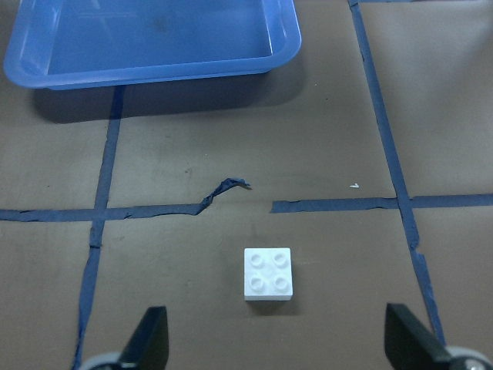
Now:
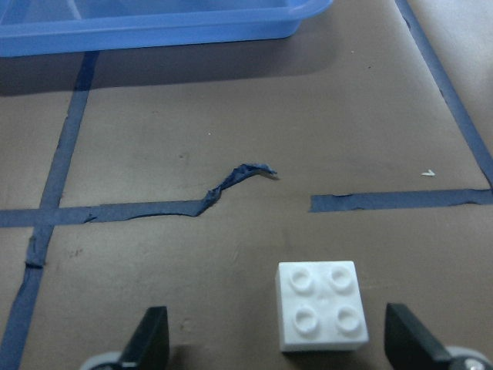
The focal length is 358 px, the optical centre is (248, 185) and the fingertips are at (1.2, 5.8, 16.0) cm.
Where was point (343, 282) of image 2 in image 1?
[281, 261]
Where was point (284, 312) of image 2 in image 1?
[245, 278]
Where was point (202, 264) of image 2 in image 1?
[199, 247]
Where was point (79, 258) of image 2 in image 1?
[122, 242]
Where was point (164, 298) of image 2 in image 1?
[175, 268]
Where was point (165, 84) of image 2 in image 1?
[175, 114]
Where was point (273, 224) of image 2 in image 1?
[246, 221]
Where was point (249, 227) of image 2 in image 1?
[230, 223]
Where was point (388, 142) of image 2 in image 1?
[330, 162]
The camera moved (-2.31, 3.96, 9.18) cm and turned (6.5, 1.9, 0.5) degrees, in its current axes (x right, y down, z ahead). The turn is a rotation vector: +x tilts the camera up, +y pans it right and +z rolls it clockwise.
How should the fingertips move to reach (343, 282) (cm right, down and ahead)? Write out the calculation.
In image 1: (281, 261)
Lens distortion: small
Without the rotation = (281, 261) rotated by (-6.5, -1.9, -0.5) degrees = (271, 304)
Disparity in x = 271 − 343 = -72 px
Pixels from centre = 271 − 248 = 23 px
Depth = (focal length × move right − pixels from centre × move ahead) ÷ disparity = (358 × (-2.31) − 23 × 9.18) ÷ (-72) = (-826.98 − 211.14) ÷ (-72) = -1038.12 ÷ (-72) = 14.4 cm
Right of the camera = (x − centre x) × depth ÷ focal length = (343 − 248) × 14.4 ÷ 358 = 3.8 cm
Down from the camera = (y − centre y) × depth ÷ focal length = (282 − 185) × 14.4 ÷ 358 = 3.9 cm
Offset = (right, down, depth) − fingertips = (3.8, 3.9, 14.4) − (1.2, 5.8, 16.0) = (2.6, -1.9, -1.6) cm
Would closing now pinch that exact spot? no
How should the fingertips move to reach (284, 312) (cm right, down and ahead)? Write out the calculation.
In image 1: (245, 278)
Lens distortion: small
Without the rotation = (245, 278) rotated by (-6.5, -1.9, -0.5) degrees = (234, 323)
Disparity in x = 234 − 284 = -50 px
Pixels from centre = 234 − 248 = -14 px
Depth = (focal length × move right − pixels from centre × move ahead) ÷ disparity = (358 × (-2.31) − (-14) × 9.18) ÷ (-50) = (-826.98 − (-128.52)) ÷ (-50) = -698.46 ÷ (-50) = 14.0 cm
Right of the camera = (x − centre x) × depth ÷ focal length = (284 − 248) × 14.0 ÷ 358 = 1.4 cm
Down from the camera = (y − centre y) × depth ÷ focal length = (312 − 185) × 14.0 ÷ 358 = 5.0 cm
Offset = (right, down, depth) − fingertips = (1.4, 5.0, 14.0) − (1.2, 5.8, 16.0) = (0.2, -0.8, -2.0) cm
Would closing now pinch that exact spot? maybe
